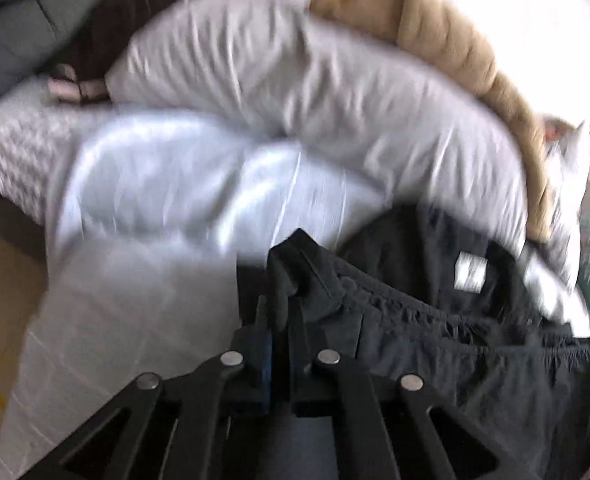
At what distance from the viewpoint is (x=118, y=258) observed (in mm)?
213

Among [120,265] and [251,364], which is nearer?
[251,364]

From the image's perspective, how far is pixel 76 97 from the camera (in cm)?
34.7

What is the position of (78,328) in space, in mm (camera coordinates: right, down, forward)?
(-175, 73, 160)

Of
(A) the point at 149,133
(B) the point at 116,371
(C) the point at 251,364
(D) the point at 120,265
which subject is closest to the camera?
(C) the point at 251,364

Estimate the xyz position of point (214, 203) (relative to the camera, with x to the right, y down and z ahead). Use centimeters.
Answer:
(-7.9, -3.6, 25.8)

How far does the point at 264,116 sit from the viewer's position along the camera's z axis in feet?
1.17

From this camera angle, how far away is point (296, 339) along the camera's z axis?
9.2cm

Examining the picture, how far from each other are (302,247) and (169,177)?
18.2cm

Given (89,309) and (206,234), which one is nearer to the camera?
(89,309)

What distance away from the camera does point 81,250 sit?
0.689 ft

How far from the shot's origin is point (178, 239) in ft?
0.80

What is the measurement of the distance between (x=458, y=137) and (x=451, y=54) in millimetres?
165

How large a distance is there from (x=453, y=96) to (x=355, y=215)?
25.3 cm

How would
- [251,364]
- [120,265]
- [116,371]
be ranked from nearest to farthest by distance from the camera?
[251,364], [116,371], [120,265]

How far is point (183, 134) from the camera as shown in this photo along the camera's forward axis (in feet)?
0.97

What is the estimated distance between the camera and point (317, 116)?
34.7 centimetres

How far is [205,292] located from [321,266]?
11.8 cm

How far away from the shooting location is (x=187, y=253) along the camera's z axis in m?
0.24

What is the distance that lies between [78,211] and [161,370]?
22.8cm

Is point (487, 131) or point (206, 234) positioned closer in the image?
point (206, 234)

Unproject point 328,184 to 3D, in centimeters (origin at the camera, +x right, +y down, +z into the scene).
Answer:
(4.3, -6.9, 33.2)

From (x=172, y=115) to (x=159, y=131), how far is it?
5.1cm
